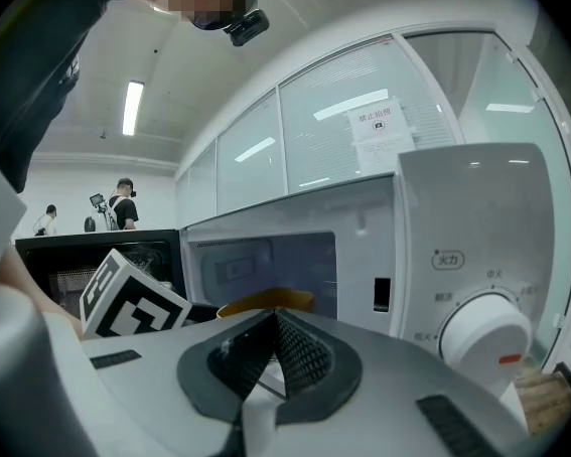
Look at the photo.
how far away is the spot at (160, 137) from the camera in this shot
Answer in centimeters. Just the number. 228.7
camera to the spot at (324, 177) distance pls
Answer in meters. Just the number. 0.924
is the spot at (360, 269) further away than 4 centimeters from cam yes
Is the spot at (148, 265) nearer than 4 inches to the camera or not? no
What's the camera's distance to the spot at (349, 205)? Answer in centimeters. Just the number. 9.6
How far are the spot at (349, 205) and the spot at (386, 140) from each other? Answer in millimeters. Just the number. 905
